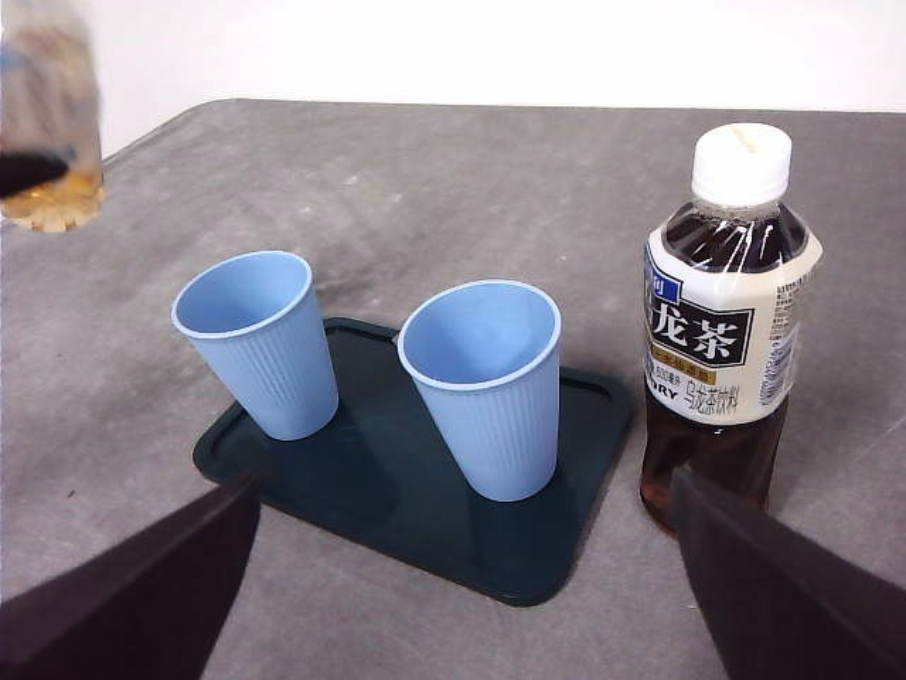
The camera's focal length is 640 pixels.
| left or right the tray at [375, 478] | Left. |
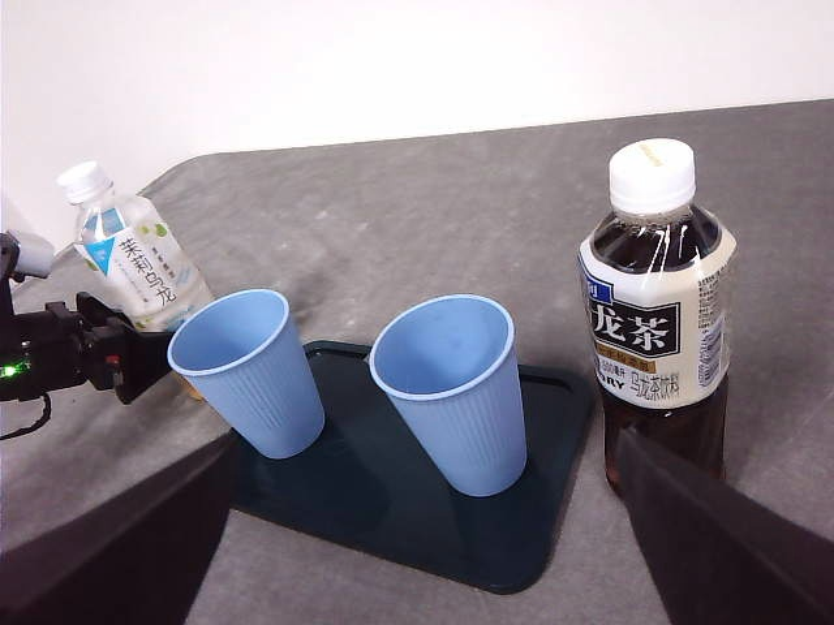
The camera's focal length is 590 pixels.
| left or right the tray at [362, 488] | Left. |
